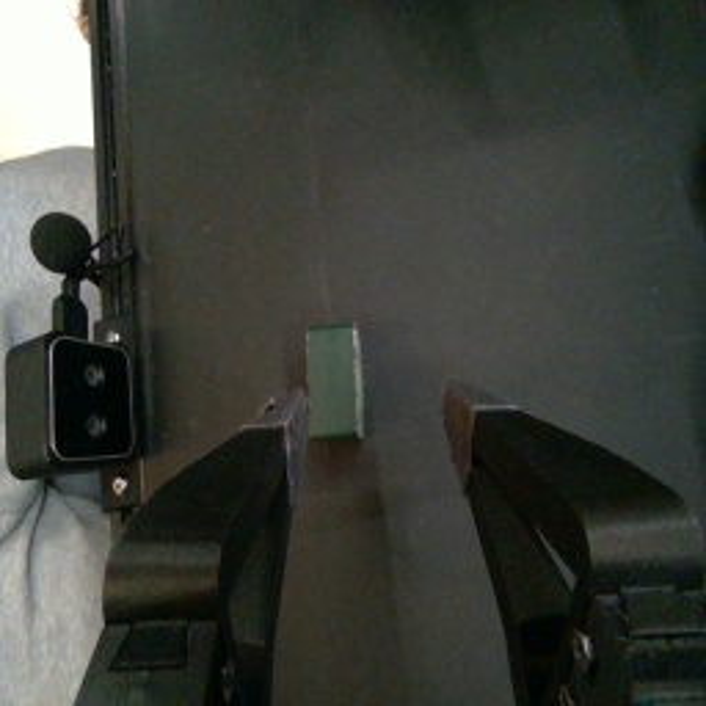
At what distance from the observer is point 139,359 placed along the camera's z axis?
25.7 cm

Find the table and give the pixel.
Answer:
(497, 166)

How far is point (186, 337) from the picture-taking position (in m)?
0.255

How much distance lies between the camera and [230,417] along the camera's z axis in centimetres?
24.5
